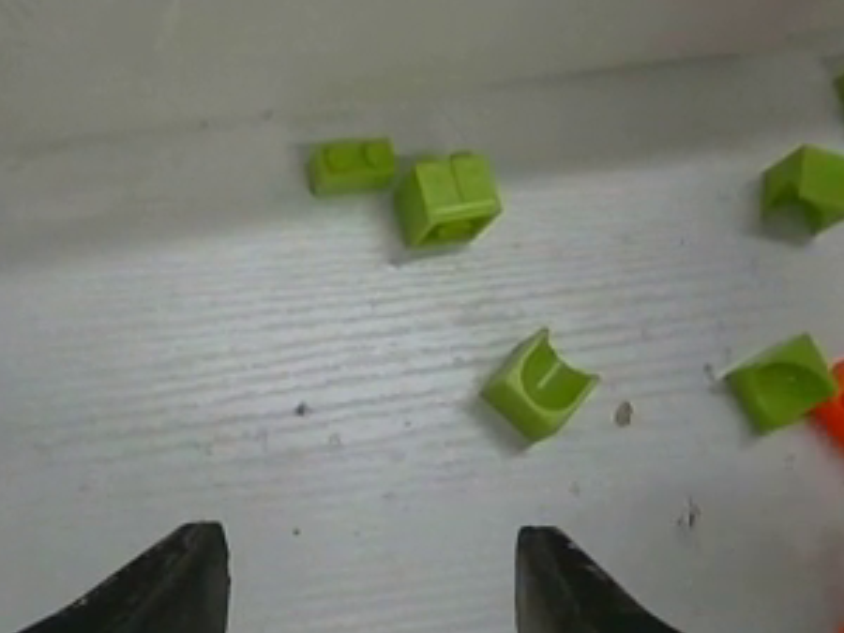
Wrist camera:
If something were placed exactly halfway between the green lego @ (538, 392) and the green brick @ (789, 384), would it appear to the left of the green lego @ (538, 392)?
No.
If we want the green brick @ (789, 384) and the green lego @ (538, 392) less likely to touch, which way should the green brick @ (789, 384) be nudged sideways in the picture, right or left?
Right.
